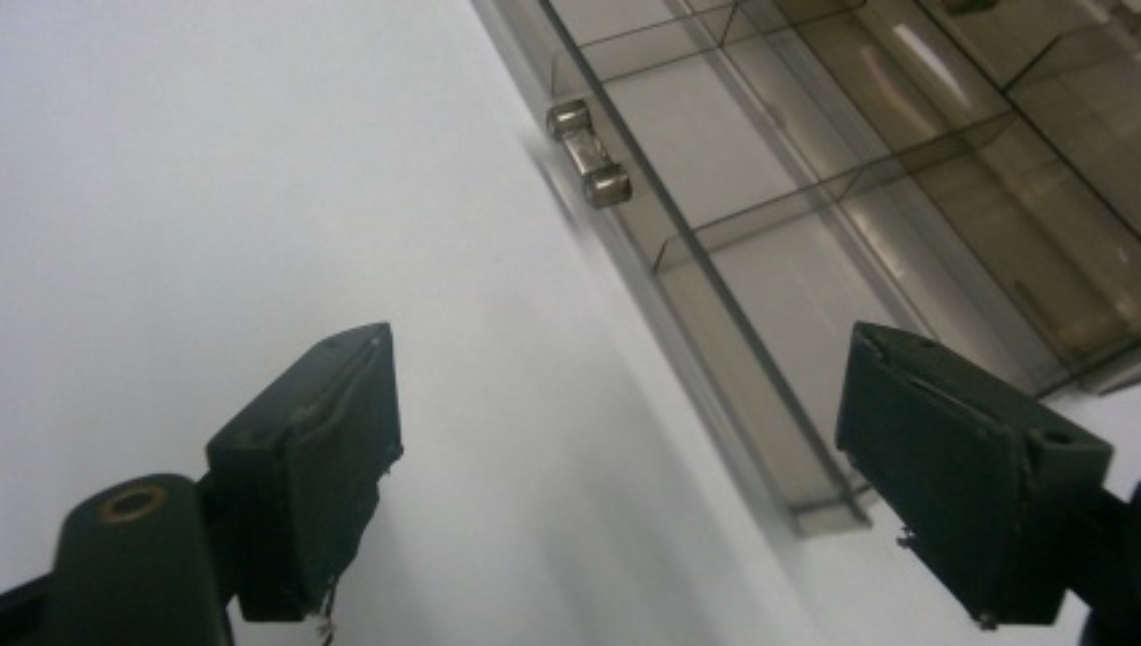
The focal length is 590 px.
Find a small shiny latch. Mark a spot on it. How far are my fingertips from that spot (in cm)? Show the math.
Where the fingertips would meet: at (615, 356), depth ~ 11.2 cm
Small shiny latch: at (606, 192), depth ~ 16.2 cm
Forward = object depth - fingertip depth = 16.2 - 11.2 = 5.0 cm
Right of the fingertips ~ 0.1 cm
Down from the fingertips ~ -4.2 cm
Distance = sqrt(forward**2 + right**2 + down**2) = sqrt(5.0**2 + 0.1**2 + (-4.2)**2) = 6.5 cm
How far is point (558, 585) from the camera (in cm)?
13.6
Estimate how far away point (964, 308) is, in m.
0.176
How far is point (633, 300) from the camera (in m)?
0.167
